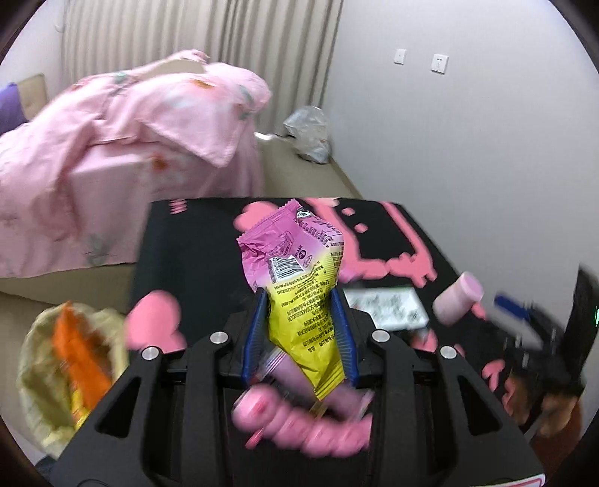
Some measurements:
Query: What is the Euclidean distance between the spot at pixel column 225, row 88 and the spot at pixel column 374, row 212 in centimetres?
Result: Close to 36.2 cm.
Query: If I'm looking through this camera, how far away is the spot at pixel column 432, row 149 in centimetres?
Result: I'd say 78.4 cm.
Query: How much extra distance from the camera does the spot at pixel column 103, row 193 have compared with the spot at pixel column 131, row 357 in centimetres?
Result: 16.6 cm, approximately.
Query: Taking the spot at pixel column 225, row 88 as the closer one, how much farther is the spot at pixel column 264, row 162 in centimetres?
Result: Estimated 130.9 cm.
